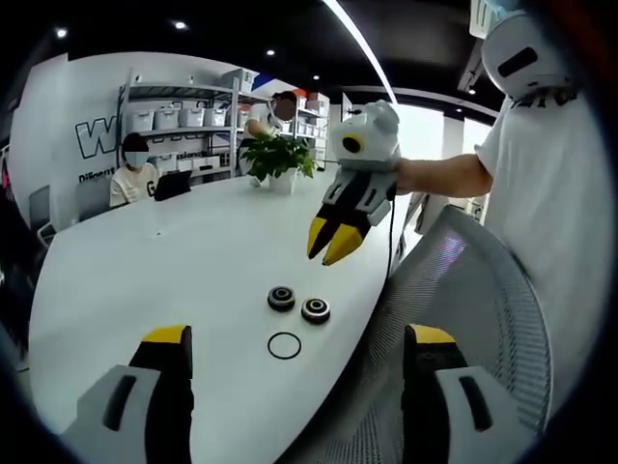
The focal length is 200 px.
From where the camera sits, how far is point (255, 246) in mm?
487

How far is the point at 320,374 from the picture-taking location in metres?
0.20

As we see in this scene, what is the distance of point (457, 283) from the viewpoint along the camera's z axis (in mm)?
188

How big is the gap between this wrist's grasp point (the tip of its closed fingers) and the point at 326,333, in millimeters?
171

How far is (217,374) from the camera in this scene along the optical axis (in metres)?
0.18

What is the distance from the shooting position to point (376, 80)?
12.391 ft

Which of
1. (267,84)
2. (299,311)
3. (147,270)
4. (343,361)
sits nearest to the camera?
(343,361)

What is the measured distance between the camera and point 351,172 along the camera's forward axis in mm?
253

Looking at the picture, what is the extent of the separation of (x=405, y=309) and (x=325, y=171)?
178.3 cm

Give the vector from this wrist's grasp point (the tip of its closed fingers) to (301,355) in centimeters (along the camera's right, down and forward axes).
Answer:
(-0.7, 9.4, 11.2)

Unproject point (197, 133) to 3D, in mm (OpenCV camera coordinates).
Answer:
(-1519, -1430, 2342)

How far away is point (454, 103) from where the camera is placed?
344.4cm

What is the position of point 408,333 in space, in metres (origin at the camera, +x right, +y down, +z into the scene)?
(0.057, 0.054, 0.092)

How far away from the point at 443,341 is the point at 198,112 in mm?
2622

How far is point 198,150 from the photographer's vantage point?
8.494 feet

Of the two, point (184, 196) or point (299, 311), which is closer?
point (299, 311)

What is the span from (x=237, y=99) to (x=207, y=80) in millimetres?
812

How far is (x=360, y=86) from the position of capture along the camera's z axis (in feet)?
13.44

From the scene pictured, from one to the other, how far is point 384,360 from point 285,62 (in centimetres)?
474.7

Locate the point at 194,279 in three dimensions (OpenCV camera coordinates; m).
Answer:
(-0.210, 0.085, 0.343)

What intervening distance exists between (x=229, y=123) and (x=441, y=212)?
2.88 meters

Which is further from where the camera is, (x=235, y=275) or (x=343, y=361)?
(x=235, y=275)

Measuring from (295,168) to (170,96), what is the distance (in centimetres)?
238.3

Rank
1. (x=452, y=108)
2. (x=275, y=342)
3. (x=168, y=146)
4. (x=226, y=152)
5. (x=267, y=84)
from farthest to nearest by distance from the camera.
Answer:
1. (x=452, y=108)
2. (x=267, y=84)
3. (x=226, y=152)
4. (x=168, y=146)
5. (x=275, y=342)

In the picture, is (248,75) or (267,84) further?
(267,84)

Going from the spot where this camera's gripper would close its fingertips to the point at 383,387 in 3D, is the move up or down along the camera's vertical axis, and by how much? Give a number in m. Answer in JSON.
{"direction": "down", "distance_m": 0.115}

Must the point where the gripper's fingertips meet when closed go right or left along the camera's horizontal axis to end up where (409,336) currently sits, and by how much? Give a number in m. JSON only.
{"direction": "right", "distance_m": 0.052}
